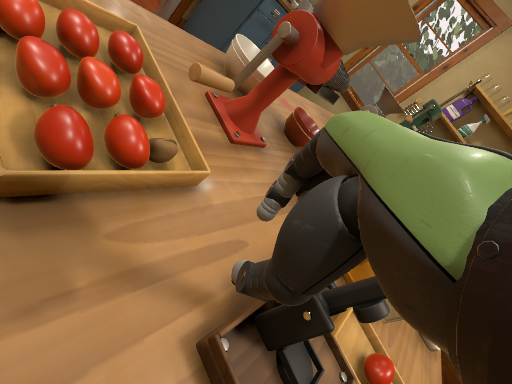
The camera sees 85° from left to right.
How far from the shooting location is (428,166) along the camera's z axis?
0.216 ft

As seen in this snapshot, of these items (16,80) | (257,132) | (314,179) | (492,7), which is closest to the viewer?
(314,179)

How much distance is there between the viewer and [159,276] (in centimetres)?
25.2

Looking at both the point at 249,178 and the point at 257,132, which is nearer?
the point at 249,178

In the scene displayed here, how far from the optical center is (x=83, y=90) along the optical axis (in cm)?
27.0

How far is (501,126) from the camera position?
2675mm

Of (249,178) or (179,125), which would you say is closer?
(179,125)

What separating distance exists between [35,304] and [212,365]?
0.136 meters

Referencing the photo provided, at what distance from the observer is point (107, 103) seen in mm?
276

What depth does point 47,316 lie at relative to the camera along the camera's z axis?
180mm

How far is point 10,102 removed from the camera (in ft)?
0.757

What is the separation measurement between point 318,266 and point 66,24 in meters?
0.344

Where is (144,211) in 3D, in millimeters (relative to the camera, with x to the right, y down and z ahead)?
(-110, 19, 277)

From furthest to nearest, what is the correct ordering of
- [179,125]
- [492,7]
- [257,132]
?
[492,7] → [257,132] → [179,125]

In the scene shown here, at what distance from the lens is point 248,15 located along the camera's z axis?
2.247 metres

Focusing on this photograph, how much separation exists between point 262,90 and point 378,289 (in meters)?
0.368

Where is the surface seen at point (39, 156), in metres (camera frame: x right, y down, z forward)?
(-0.173, -0.028, 0.225)

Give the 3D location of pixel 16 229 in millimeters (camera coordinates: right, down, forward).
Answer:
(-164, 26, 193)

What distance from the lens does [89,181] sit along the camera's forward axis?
0.229 metres

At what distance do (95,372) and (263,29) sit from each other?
8.964 ft

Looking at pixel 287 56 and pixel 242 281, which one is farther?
pixel 287 56

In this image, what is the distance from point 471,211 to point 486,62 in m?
3.677

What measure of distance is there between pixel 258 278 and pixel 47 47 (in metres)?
0.264
